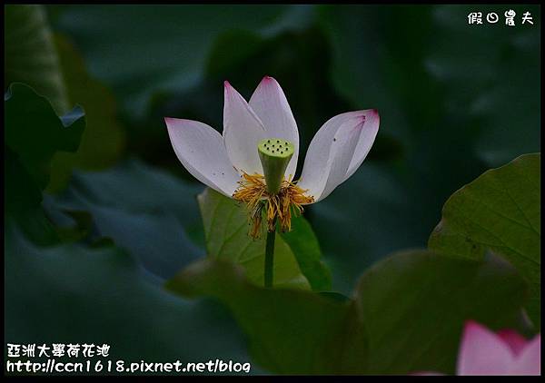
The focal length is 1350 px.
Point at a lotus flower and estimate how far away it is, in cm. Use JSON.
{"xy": [275, 143], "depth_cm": 112.2}
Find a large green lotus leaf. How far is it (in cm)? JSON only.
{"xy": [368, 322], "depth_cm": 95.5}
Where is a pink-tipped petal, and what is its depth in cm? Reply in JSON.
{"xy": [276, 115], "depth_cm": 115.6}
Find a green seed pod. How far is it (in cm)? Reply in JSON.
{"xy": [274, 161], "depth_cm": 111.1}
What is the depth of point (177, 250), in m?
1.279
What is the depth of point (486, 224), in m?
1.087
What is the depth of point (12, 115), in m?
1.174
